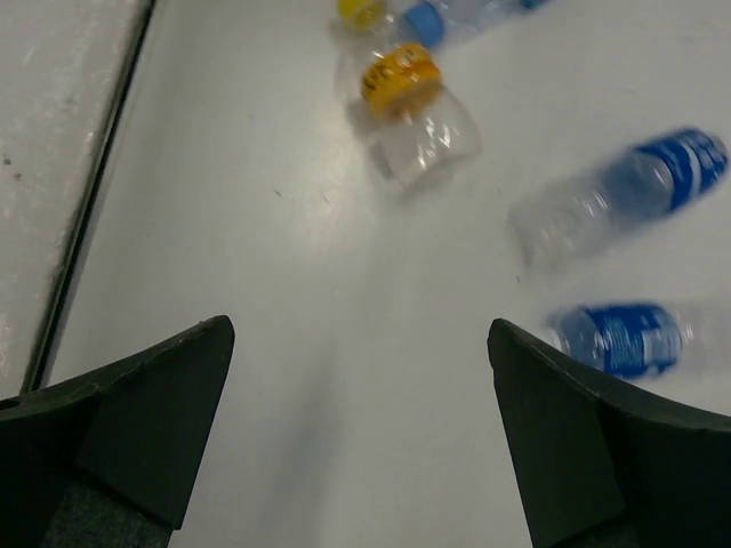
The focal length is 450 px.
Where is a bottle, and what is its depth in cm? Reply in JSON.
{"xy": [660, 176], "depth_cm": 34.2}
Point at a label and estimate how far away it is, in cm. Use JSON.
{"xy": [641, 336], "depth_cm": 33.0}
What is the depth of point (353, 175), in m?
0.34
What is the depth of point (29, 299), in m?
0.29
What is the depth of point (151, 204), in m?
0.31
